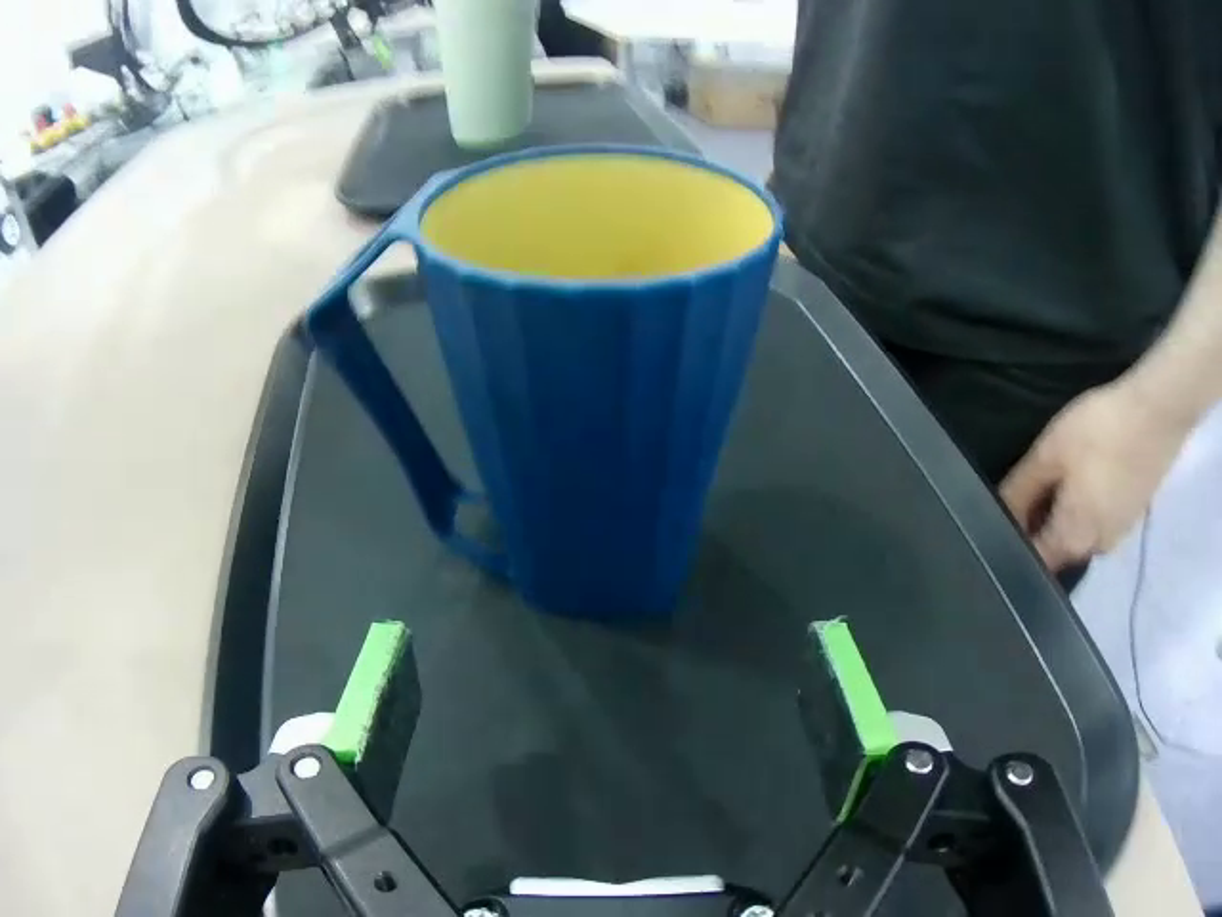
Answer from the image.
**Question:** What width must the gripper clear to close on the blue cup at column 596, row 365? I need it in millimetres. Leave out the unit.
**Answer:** 102

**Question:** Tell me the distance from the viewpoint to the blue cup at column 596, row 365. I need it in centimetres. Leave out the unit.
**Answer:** 13.1

